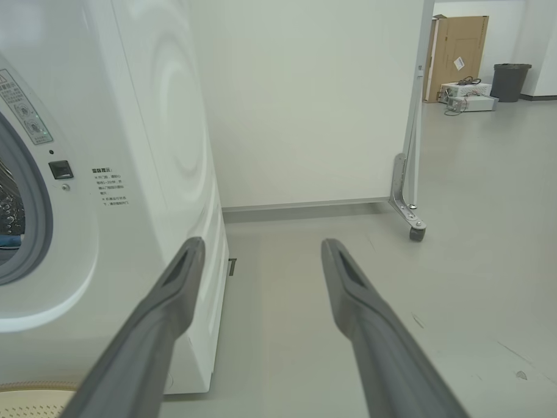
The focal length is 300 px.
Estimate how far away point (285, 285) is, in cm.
77.6
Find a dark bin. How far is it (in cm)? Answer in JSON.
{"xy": [508, 82], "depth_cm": 223.3}
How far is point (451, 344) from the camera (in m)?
0.586
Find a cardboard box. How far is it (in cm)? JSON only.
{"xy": [456, 55], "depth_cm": 237.6}
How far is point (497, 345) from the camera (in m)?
0.571
